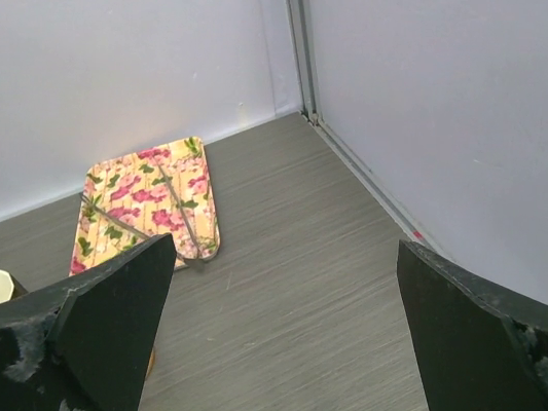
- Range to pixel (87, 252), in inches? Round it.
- about 24 inches
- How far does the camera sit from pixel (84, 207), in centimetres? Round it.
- about 67 centimetres
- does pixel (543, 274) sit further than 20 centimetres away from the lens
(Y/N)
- Y
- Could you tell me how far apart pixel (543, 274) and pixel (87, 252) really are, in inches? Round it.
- about 23 inches
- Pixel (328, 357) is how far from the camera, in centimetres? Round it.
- about 43 centimetres
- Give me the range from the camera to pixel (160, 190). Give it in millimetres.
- about 671 millimetres
